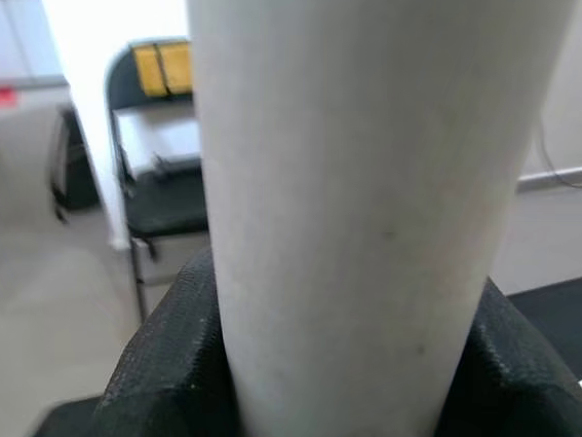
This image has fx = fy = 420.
[request] In terms of depth, which comes first from the camera: pixel (388, 6) or pixel (447, 432)?
[reply] Pixel (388, 6).
[request] Can you tell how far pixel (359, 396) is from the camera?
[reply] 5.6 cm.
[request] please estimate depth for pixel (474, 371)
[reply] 6.1 cm.
[request] From this vantage point, how far off is pixel (219, 364)?
[reply] 6.1 cm.
[request] What distance is pixel (216, 360) from the camera at?
[reply] 6.0 cm.
